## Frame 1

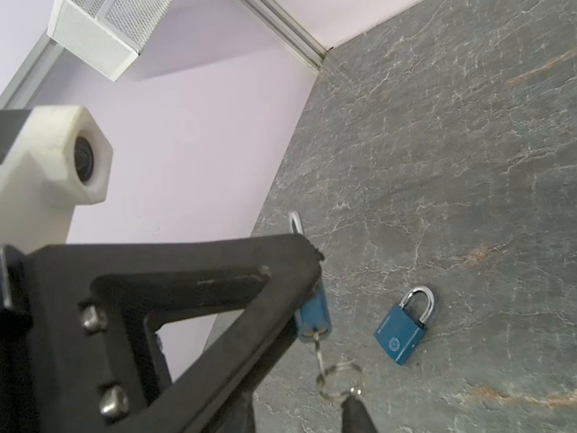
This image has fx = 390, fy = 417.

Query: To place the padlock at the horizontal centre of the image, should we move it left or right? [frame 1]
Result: Left.
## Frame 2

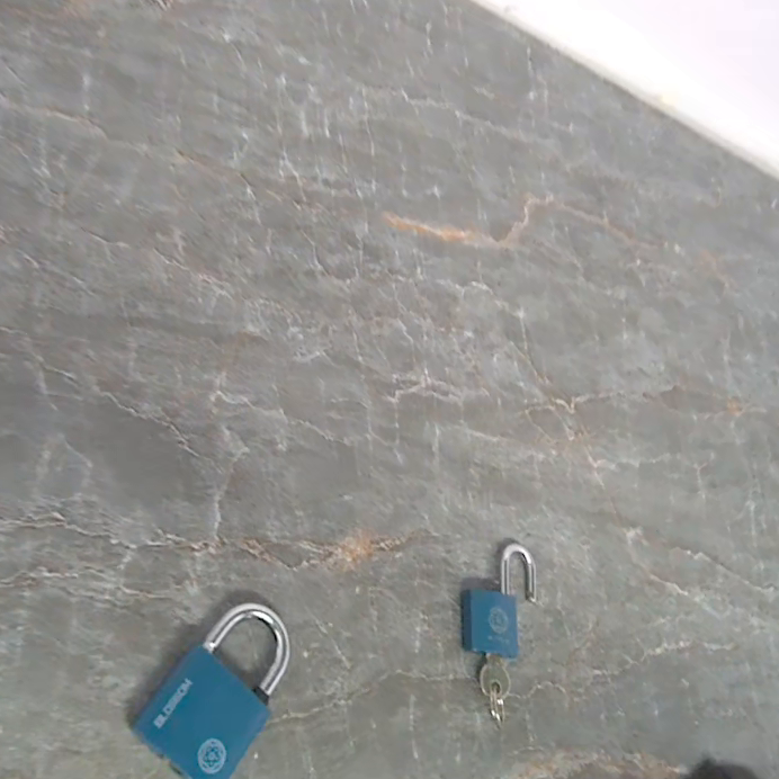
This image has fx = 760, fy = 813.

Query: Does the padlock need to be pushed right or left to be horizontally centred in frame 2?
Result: Right.
